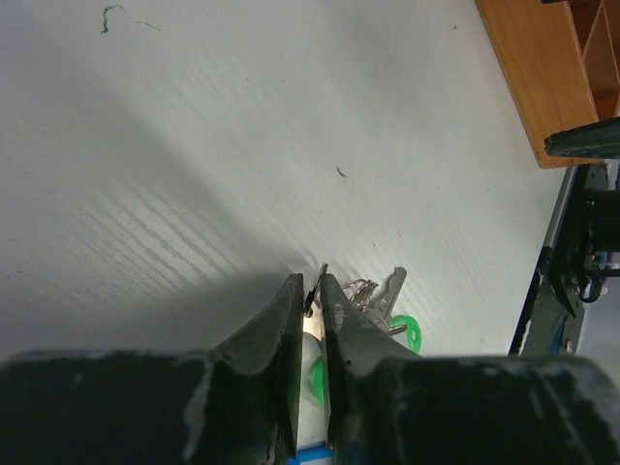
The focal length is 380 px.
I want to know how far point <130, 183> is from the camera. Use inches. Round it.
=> 4 inches.
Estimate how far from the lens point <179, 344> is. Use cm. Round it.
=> 12 centimetres.
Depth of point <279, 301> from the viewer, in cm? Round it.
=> 11 centimetres.
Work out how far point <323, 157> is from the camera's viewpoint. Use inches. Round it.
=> 6 inches.
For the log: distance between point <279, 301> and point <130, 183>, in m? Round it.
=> 0.06 metres.
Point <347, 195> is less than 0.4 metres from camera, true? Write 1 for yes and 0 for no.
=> 1
